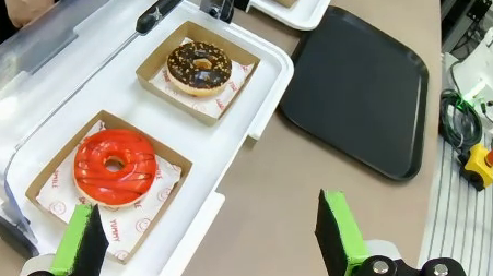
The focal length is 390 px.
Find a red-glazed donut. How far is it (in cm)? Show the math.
Position in the image: (124, 148)
Edge pixels: (74, 162), (155, 172)
Span in pixels = √((155 − 74)² + (172 − 162)²) = 82 px
True span ≈ 9.1 cm
Distance = focal length × true span ÷ span in pixels = 390 × 9.1 ÷ 82 = 43.3 cm
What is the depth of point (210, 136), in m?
0.51
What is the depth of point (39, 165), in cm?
43.7
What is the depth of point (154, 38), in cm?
60.4
